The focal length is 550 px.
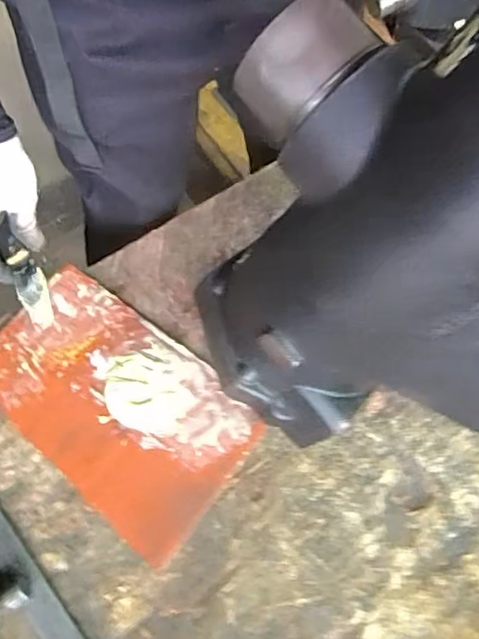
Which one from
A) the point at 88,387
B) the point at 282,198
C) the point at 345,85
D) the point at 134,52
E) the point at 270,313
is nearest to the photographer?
the point at 345,85

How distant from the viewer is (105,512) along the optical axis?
1.790 ft

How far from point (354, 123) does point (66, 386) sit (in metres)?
0.41

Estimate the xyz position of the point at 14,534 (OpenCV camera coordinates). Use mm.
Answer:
(-216, 206, 545)

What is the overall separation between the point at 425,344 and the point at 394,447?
209 mm

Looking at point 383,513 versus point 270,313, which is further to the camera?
point 383,513

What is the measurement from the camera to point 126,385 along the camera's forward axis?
585mm

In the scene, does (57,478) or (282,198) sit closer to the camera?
(57,478)

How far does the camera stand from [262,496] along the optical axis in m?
0.55

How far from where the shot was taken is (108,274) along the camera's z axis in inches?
25.58

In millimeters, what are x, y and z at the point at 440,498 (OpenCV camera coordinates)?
(198, 175, 536)

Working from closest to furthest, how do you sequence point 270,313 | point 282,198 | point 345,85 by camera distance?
point 345,85 < point 270,313 < point 282,198

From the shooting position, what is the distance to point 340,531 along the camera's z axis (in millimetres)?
533

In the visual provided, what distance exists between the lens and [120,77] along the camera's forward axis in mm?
537

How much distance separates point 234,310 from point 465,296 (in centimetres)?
20.7

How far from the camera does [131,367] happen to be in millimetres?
595

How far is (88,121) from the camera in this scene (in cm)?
55.3

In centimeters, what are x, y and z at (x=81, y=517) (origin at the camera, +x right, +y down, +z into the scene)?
(-15.4, 19.5, 55.4)

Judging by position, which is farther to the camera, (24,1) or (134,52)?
(134,52)

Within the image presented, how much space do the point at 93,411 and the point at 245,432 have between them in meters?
0.16

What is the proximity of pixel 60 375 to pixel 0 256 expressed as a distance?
13.8cm

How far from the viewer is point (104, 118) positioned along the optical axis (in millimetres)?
560

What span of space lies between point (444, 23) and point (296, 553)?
1.11 m
